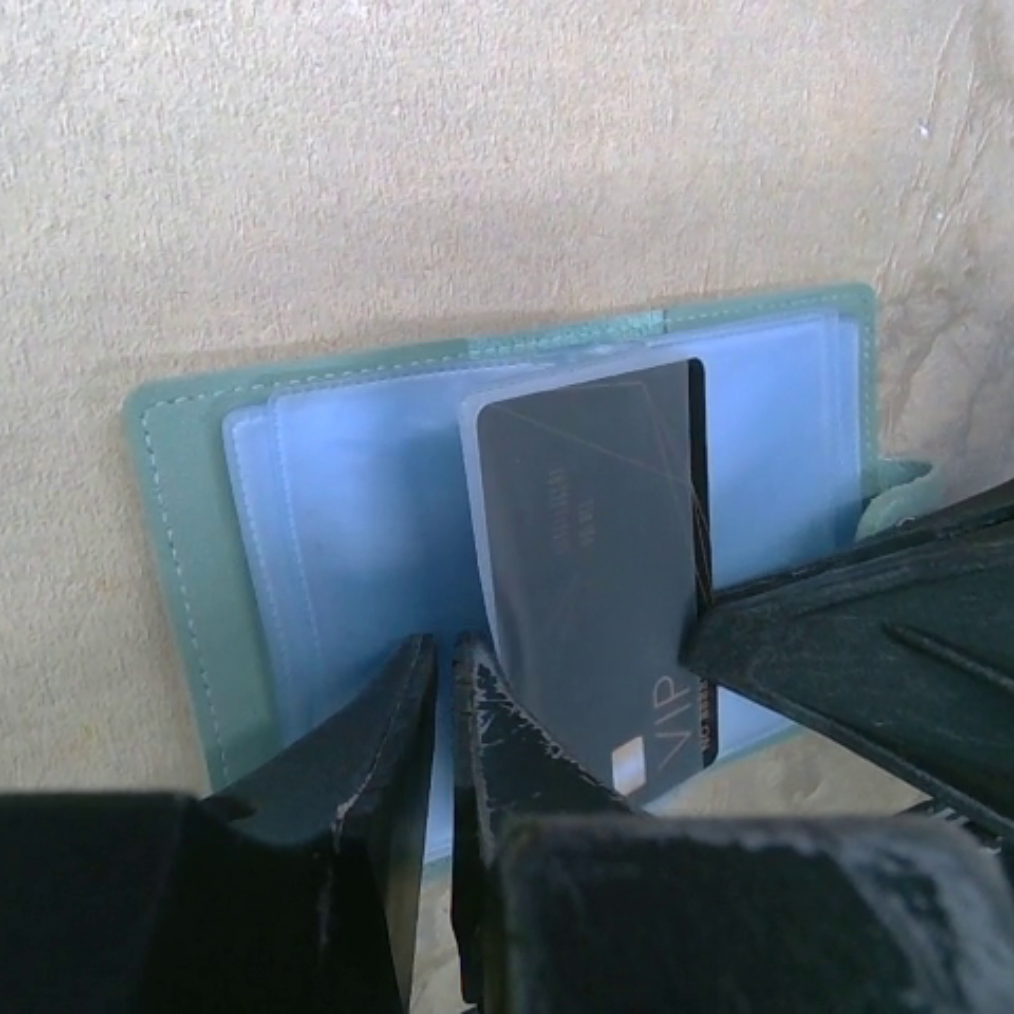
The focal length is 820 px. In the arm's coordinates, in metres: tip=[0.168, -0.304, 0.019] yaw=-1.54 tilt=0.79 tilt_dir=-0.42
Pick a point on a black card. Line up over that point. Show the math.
Black card: pixel (592, 463)
Where the gripper would land: (426, 640)
Error right in the image ≈ 0.026 m
Error up in the image ≈ 0.033 m
Image right, in the arm's axes = (cos(yaw), sin(yaw)) = (cos(-1.54), sin(-1.54)) = (0.031, -1.000)
Image up, in the arm's axes = (-sin(yaw), cos(yaw)) = (1.000, 0.031)
Move = error right × image right + error up × image up = 0.026 × (0.031, -1.000) + 0.033 × (1.000, 0.031) = (0.034, -0.025) m
Target = tip + move = (0.168, -0.304) + (0.034, -0.025) = (0.202, -0.329) m
Length of the move = √(0.034² + (-0.025)²) = 0.042 m
Lined up before the move (within 0.02 m)? 0.042 ≥ 0.02, so no
